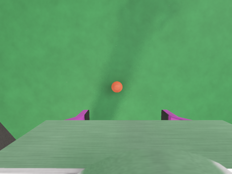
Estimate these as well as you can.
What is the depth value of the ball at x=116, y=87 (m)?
Around 0.364 m.

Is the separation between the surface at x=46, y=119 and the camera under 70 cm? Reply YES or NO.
YES.

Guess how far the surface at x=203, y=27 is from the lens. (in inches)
That's 14.7 in.

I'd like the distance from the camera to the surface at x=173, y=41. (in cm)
About 38.0 cm.

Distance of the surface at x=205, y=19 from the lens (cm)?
The camera is 37.1 cm from the surface at x=205, y=19.

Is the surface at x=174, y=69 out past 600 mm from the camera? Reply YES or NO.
NO.

